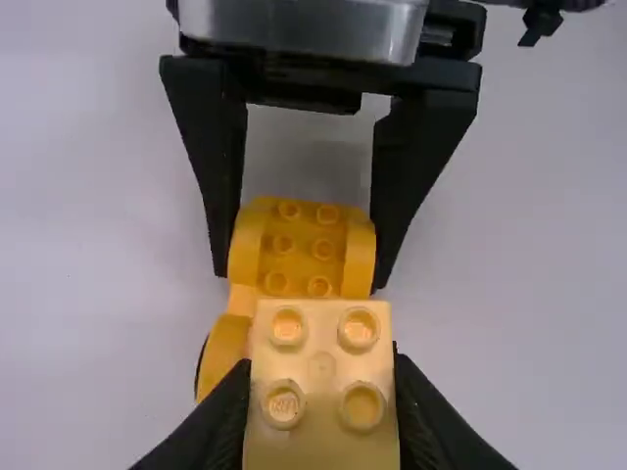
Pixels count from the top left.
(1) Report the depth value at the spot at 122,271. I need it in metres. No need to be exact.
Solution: 0.17
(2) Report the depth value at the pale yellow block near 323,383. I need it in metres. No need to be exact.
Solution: 0.08
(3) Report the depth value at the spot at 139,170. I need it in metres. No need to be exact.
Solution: 0.20
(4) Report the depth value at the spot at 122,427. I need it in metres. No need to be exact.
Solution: 0.14
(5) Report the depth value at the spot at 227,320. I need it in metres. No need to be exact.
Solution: 0.14
